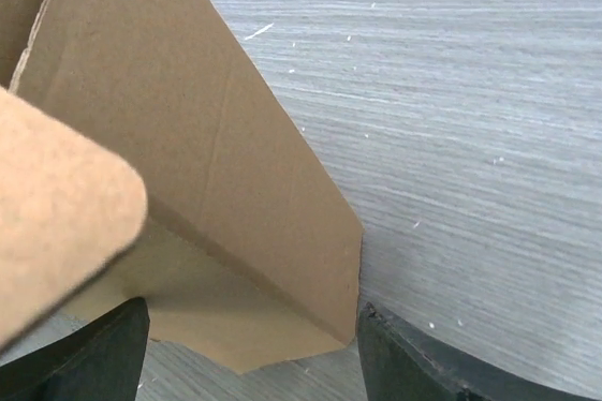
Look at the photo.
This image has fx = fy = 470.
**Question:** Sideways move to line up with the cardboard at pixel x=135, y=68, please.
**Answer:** left: 2.3 centimetres

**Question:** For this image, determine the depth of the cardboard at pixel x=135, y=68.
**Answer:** 9.7 centimetres

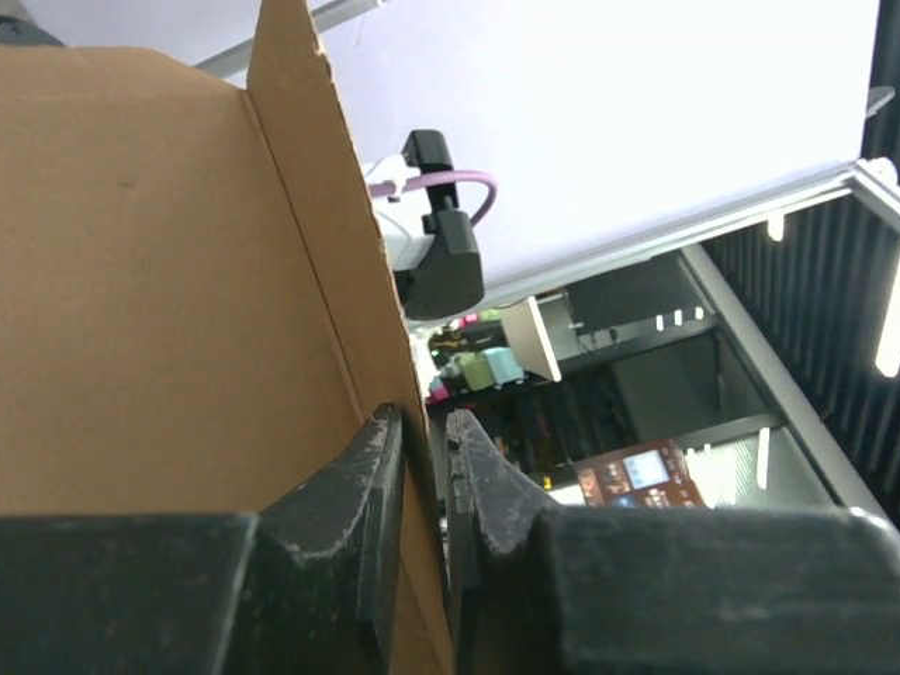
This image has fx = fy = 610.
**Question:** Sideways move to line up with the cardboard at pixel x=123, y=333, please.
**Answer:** left: 9.1 centimetres

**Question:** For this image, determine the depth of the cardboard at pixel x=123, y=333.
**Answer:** 18.3 centimetres

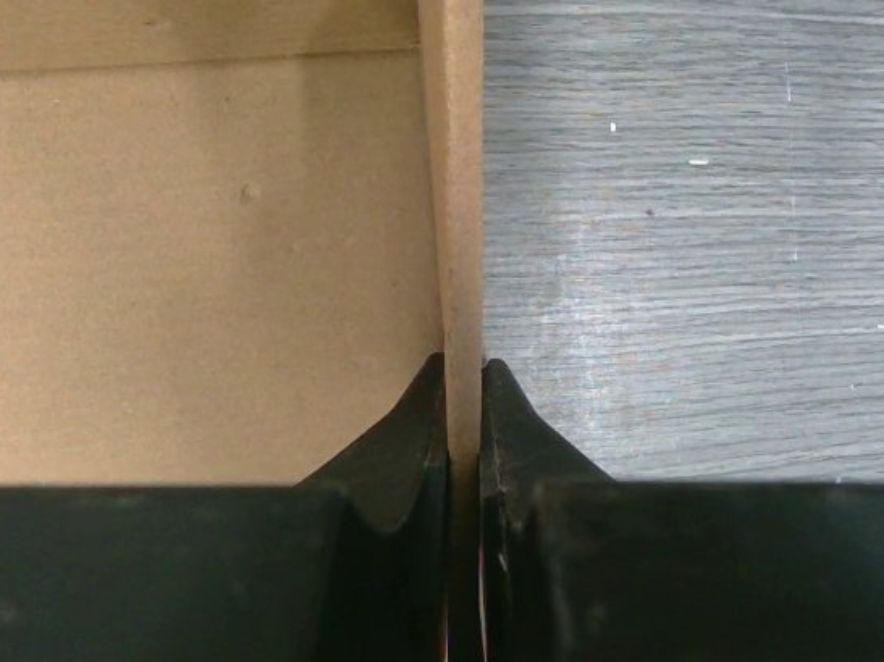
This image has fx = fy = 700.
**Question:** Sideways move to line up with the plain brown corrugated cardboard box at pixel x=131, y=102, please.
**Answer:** left: 6.3 centimetres

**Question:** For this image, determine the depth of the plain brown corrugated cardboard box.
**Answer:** 13.4 centimetres

